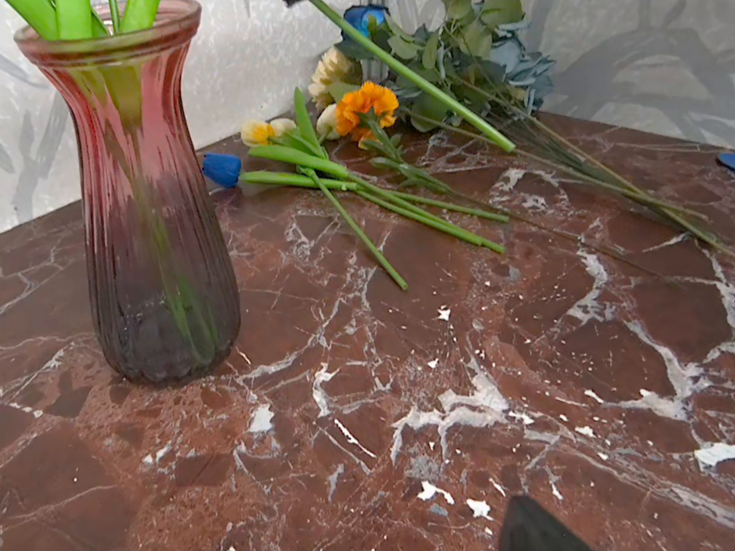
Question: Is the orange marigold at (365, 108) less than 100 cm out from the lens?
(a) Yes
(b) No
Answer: (a) Yes

